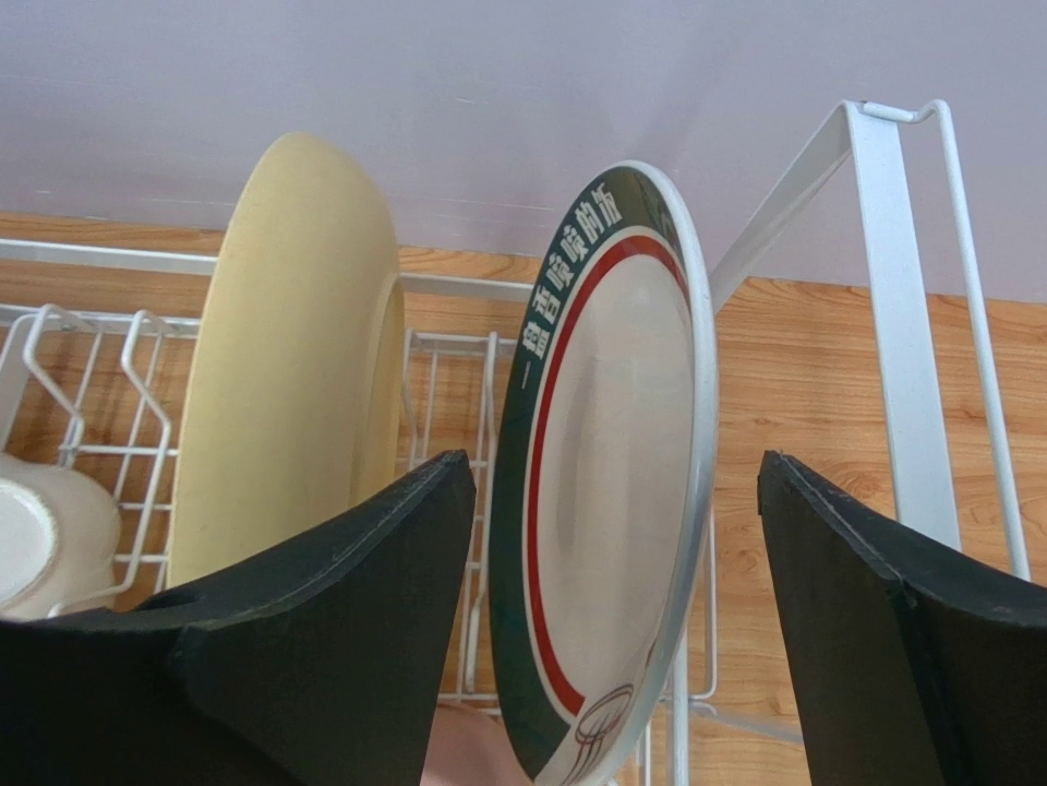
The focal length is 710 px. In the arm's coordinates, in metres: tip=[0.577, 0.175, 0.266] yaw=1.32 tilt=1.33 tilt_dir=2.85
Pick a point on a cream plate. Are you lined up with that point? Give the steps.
Cream plate: at (290, 360)
Going straight down, the gripper lands at: (544, 623)
Offset right in the image ≈ -0.072 m
Offset up in the image ≈ 0.022 m
Image right, in the arm's axes = (cos(yaw), sin(yaw)) = (cos(1.32), sin(1.32)) = (0.248, 0.969)
Image up, in the arm's axes = (-sin(yaw), cos(yaw)) = (-0.969, 0.248)
Move = offset right × image right + offset up × image up = -0.072 × (0.248, 0.969) + 0.022 × (-0.969, 0.248) = (-0.039, -0.064) m
New position = tip + move = (0.577, 0.175) + (-0.039, -0.064) = (0.538, 0.111) m
Distance to move = √((-0.039)² + (-0.064)²) = 0.075 m
Lined up (within 0.02 m)? 0.075 ≥ 0.02, so no
